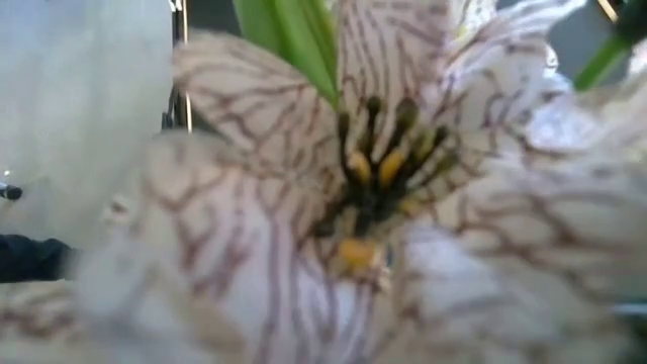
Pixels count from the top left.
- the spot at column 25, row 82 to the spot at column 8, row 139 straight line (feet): 1.2
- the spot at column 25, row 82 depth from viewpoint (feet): 5.8
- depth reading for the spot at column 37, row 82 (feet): 5.8
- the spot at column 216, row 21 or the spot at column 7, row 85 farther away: spot at column 7, row 85
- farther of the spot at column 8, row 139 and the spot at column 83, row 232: spot at column 8, row 139
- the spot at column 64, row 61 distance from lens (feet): 6.0
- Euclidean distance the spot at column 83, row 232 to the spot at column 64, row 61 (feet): 3.5
